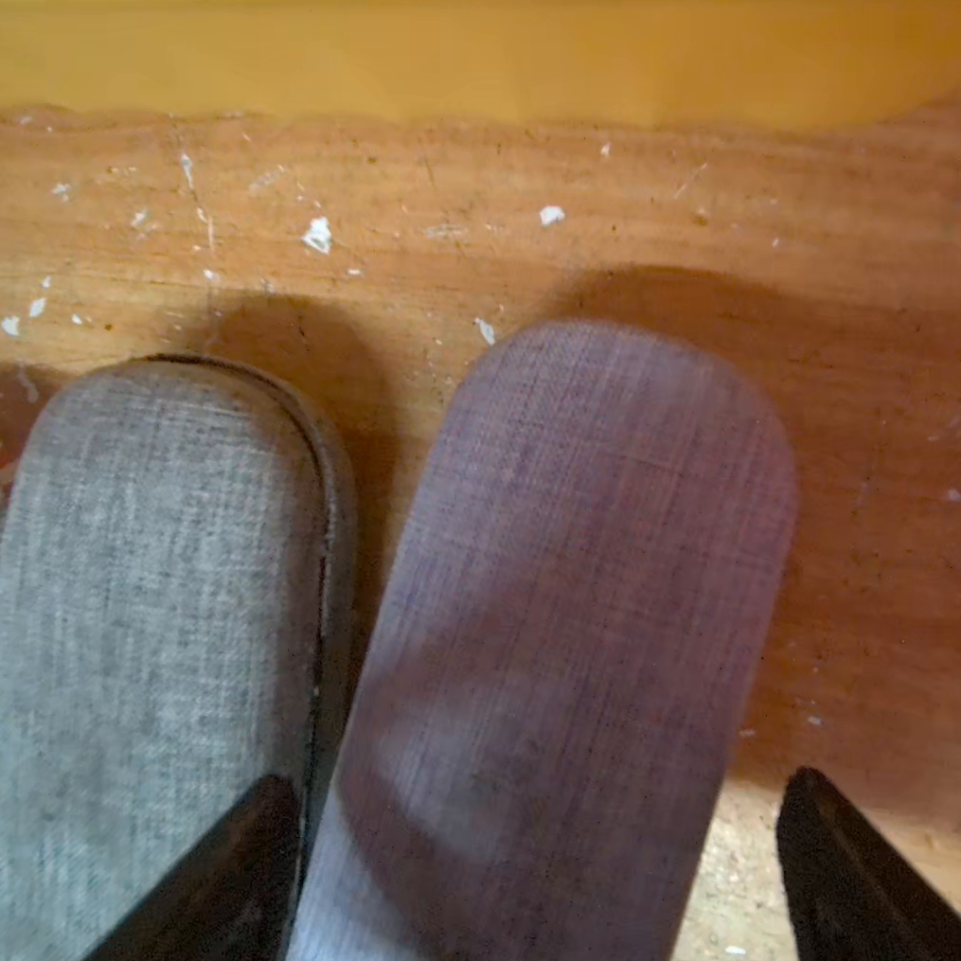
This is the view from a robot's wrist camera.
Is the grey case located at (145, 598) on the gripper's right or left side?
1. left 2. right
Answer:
1.
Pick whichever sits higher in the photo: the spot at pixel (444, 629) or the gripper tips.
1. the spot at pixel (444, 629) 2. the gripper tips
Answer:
1.
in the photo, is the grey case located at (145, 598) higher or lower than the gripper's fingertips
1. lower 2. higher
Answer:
2.
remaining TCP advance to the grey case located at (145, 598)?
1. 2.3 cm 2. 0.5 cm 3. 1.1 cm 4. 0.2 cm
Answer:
1.
